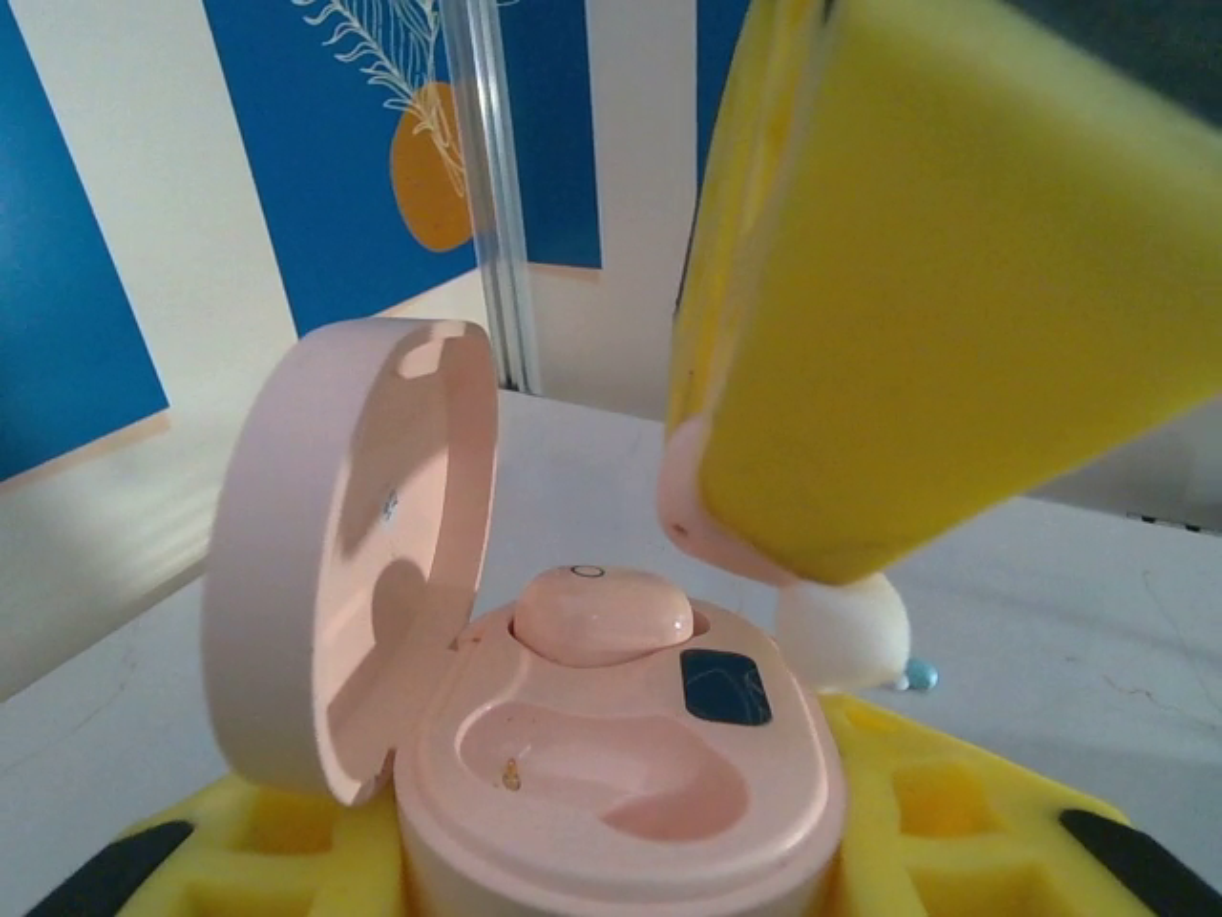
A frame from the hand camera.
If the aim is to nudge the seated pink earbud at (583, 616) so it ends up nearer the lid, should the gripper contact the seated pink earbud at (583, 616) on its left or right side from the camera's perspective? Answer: right
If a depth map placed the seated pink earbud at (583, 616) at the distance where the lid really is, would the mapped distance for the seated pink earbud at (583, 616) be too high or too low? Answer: too low
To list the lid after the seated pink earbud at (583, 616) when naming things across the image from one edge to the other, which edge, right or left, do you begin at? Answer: right
